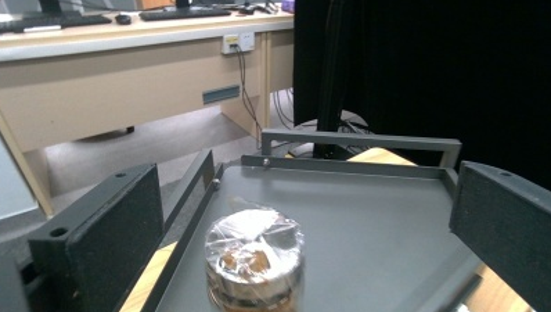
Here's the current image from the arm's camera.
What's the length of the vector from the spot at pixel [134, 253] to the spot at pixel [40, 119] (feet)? Approximately 5.2 feet.
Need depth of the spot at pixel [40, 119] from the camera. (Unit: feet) Looks like 4.2 feet.
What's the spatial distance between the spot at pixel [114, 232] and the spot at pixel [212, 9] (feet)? Close to 6.5 feet.
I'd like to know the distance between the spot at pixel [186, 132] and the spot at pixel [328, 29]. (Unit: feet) I'd say 4.5 feet.
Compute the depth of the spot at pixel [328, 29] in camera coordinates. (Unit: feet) Depth: 4.0 feet.
